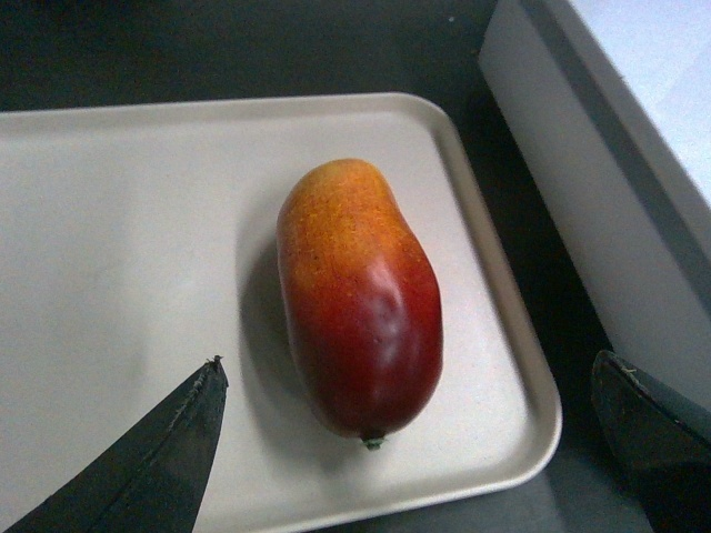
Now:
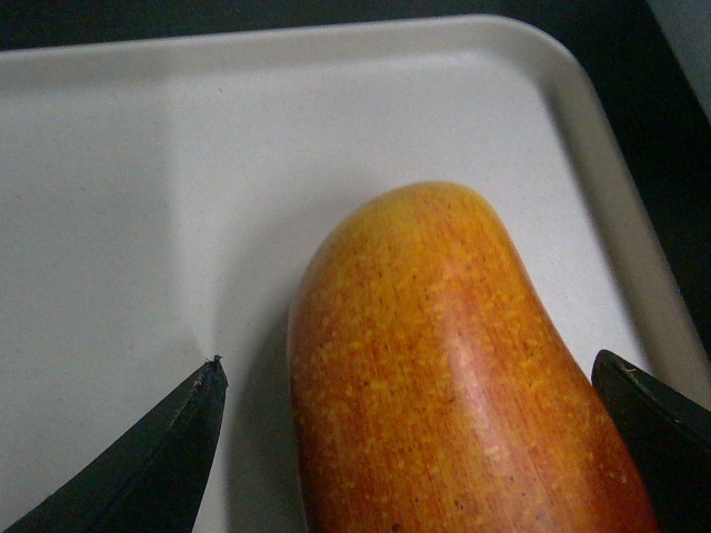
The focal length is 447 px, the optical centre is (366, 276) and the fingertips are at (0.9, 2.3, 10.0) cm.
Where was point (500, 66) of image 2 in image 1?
[406, 120]
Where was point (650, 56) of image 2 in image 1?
[493, 116]
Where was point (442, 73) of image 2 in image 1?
[371, 123]
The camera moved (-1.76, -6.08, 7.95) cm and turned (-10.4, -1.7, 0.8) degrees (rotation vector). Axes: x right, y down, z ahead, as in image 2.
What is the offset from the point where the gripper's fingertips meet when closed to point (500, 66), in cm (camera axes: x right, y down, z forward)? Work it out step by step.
Match in image 1: (406, 120)
Lens distortion: small
Corrected for the turn = (406, 120) rotated by (10.4, 1.7, -0.8) degrees = (421, 20)
Shift in x = 421 - 500 = -79 px
Pixels from centre = 421 - 366 = 55 px
Depth = (focal length * move right - pixels from centre * move ahead) / shift = (447 * (-1.76) - 55 * 7.95) / (-79) = (-786.72 - 437.25) / (-79) = -1223.97 / (-79) = 15.5 cm
Right of the camera = (x - centre x) * depth / focal length = (500 - 366) * 15.5 / 447 = 4.6 cm
Down from the camera = (y - centre y) * depth / focal length = (66 - 276) * 15.5 / 447 = -7.3 cm
From the fingertips = (right, down, depth) - fingertips = (4.6, -7.3, 15.5) - (0.9, 2.3, 10.0) = (3.7, -9.6, 5.5) cm
Would closing now pinch that exact spot? no
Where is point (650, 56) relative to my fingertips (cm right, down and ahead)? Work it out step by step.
Match in image 1: (493, 116)
Lens distortion: small
Corrected for the turn = (493, 116) rotated by (10.4, 1.7, -0.8) degrees = (516, 13)
Shift in x = 516 - 650 = -134 px
Pixels from centre = 516 - 366 = 150 px
Depth = (focal length * move right - pixels from centre * move ahead) / shift = (447 * (-1.76) - 150 * 7.95) / (-134) = (-786.72 - 1192.5) / (-134) = -1979.22 / (-134) = 14.8 cm
Right of the camera: about 9.5 cm
Down from the camera: about -7.4 cm
From the fingertips = (right, down, depth) - fingertips = (9.5, -7.4, 14.8) - (0.9, 2.3, 10.0) = (8.6, -9.7, 4.8) cm
Would closing now pinch that exact spot? no
